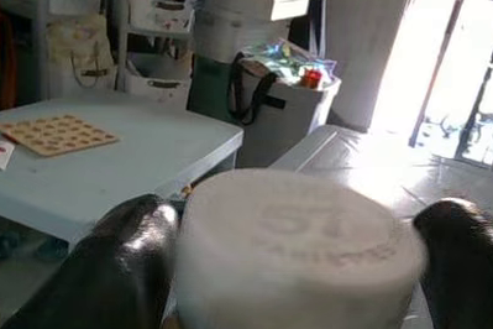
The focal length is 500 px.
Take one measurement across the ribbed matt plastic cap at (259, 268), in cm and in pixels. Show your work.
True span: about 3.6 cm
Opposite edges: (182, 237), (399, 324)
Apparent span = sqrt((399 - 182)^2 + (324 - 237)^2) = 234 px
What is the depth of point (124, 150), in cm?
111.1
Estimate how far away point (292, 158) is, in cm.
56.3
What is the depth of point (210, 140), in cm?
127.4
